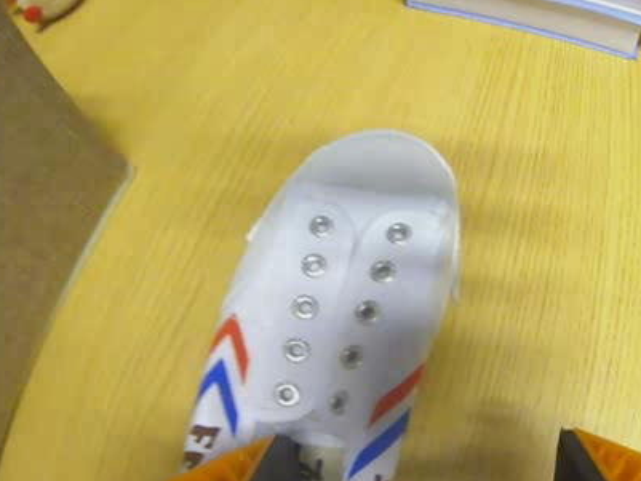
How much more depth does the spot at pixel x=531, y=77 have than the spot at pixel x=197, y=342? No need to be exact.
=> 5 cm
How far from the camera would you say the spot at pixel x=633, y=221 is? No need to be exact.
=> 23 cm
Guess how far the round wooden table at x=606, y=170 is from the lens. No need to be exact.
=> 24 cm
